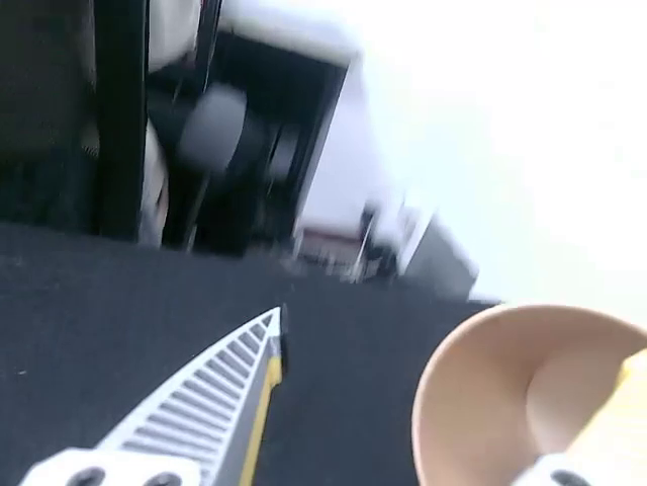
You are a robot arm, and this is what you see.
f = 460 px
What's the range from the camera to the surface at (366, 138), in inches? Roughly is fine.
Approx. 57 inches
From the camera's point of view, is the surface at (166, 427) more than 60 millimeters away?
Yes
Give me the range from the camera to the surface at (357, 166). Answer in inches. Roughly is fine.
Approx. 58 inches
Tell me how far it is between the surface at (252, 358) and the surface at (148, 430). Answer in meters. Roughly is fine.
Approx. 0.03 meters
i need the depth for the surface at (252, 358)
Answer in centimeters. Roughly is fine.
Approx. 11 centimeters
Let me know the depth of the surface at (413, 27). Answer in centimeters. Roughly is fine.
Approx. 130 centimeters
